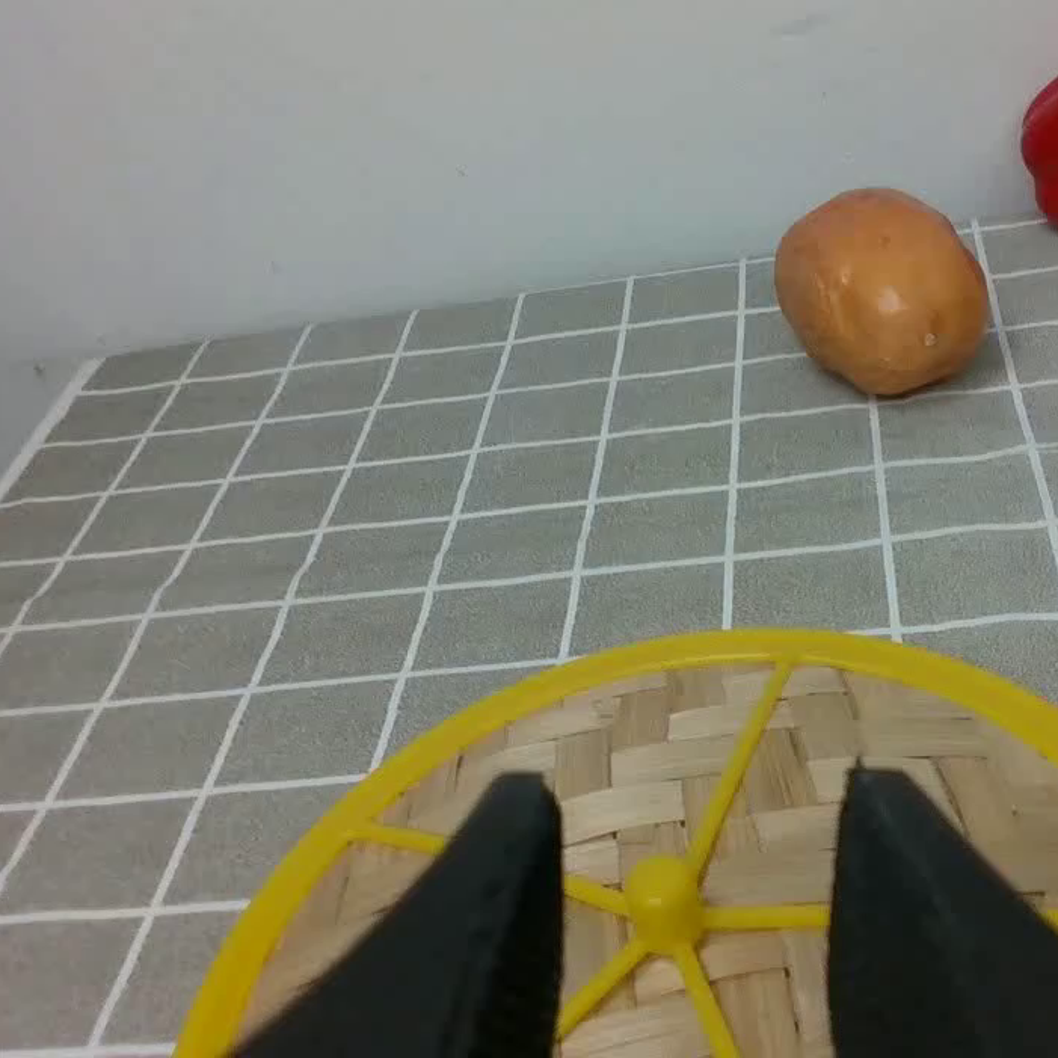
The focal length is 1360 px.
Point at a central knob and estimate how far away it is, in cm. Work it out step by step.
Position in the image: (664, 886)
Edges: (656, 856), (671, 948)
Size in the image = √((671 − 656)² + (948 − 856)²) = 93 px
Real size ≈ 1.8 cm
Distance from the camera = focal length × real size ÷ size in the image = 1360 × 1.8 ÷ 93 = 26.3 cm
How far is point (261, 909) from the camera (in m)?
0.310
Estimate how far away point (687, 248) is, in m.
0.565
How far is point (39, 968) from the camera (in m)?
0.322
